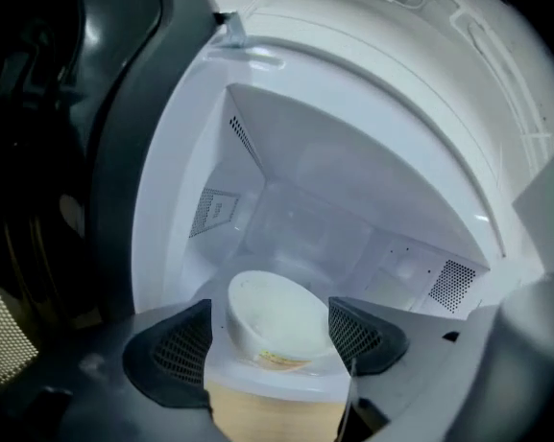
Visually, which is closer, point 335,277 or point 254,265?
point 254,265

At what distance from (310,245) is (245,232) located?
0.486 feet

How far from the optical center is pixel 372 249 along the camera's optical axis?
28.5 cm

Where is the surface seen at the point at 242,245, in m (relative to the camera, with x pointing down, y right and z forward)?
(0.053, -0.073, 0.297)

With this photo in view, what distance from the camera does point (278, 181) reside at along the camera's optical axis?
297 mm

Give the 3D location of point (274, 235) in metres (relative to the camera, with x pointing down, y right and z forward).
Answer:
(0.032, -0.006, 0.318)

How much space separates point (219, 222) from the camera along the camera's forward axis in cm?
19.7

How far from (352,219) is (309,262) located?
0.138 metres

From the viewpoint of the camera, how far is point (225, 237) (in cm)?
23.1

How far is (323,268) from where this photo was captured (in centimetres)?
32.3

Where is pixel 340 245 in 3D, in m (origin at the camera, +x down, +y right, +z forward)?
(0.056, 0.145, 0.314)

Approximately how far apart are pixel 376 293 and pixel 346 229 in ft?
0.483

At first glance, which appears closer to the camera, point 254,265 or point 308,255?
point 254,265

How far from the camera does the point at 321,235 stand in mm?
315

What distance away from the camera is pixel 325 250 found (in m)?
0.319

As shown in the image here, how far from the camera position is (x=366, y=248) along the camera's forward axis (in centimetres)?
30.2

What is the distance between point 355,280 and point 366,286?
3.6cm

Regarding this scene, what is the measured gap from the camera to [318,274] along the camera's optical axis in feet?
1.047

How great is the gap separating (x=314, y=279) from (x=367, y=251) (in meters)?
0.137

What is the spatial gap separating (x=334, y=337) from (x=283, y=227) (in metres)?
0.254
